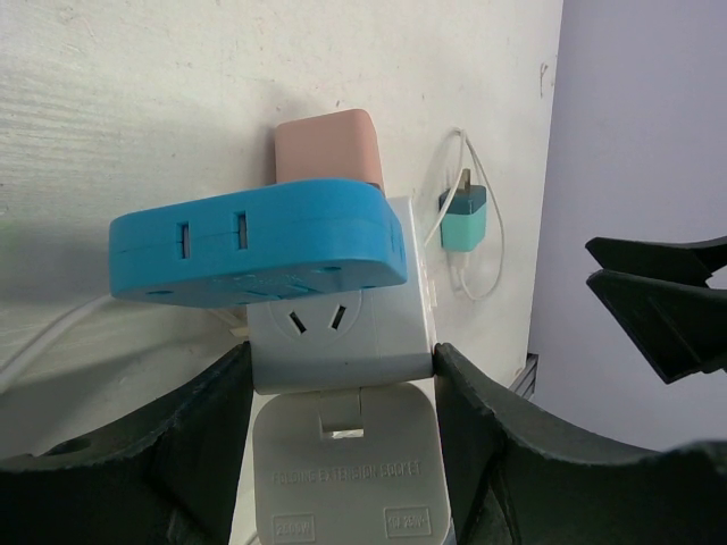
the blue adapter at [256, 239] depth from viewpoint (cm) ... 9.1
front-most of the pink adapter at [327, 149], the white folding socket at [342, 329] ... white folding socket
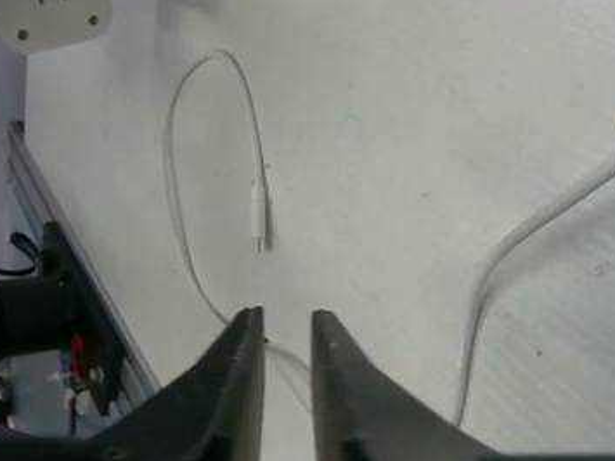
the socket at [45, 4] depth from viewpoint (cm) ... 34.2
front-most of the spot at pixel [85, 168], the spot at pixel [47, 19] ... spot at pixel [47, 19]
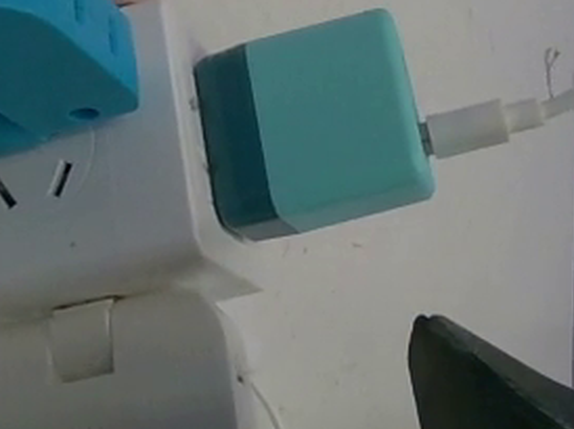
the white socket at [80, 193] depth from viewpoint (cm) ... 16.3
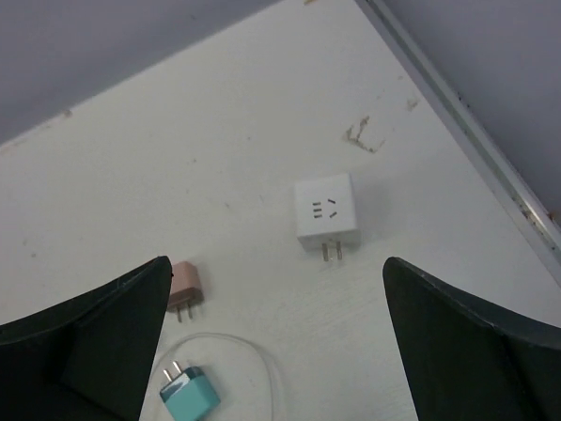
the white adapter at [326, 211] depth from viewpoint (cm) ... 34.4
